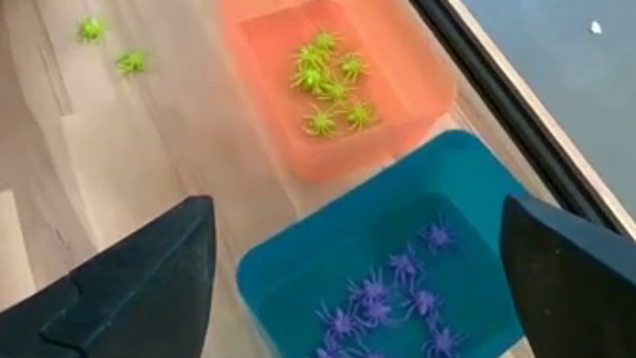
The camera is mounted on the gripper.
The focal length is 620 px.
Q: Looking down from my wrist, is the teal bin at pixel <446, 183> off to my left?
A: No.
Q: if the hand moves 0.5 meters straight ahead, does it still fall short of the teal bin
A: No.
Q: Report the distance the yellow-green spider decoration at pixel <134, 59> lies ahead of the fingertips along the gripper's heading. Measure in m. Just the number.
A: 0.394
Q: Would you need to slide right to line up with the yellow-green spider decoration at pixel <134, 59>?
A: No.
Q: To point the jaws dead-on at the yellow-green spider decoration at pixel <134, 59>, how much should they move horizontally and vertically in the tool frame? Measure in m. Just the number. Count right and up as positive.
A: -0.155, -0.081
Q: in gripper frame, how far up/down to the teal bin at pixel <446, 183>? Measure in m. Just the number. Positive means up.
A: -0.149
